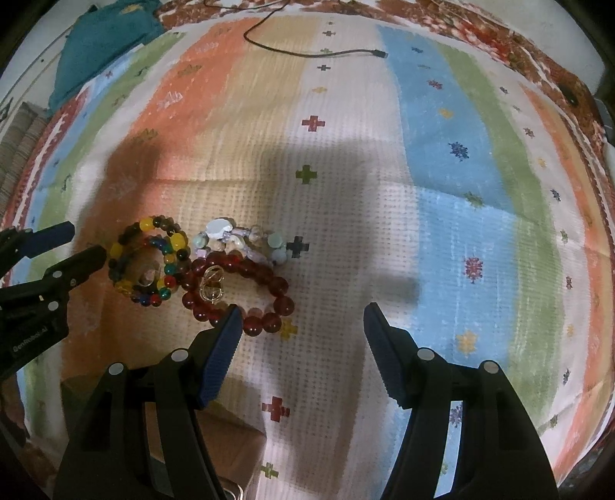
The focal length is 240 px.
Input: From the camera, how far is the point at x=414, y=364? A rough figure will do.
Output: ~7cm
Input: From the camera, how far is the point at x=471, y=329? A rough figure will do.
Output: ~14cm
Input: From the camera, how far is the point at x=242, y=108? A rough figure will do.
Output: ~20cm
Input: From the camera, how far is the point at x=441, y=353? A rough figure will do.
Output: ~14cm
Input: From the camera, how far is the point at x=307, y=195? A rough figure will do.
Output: ~17cm
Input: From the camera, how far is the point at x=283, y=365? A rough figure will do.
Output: ~14cm
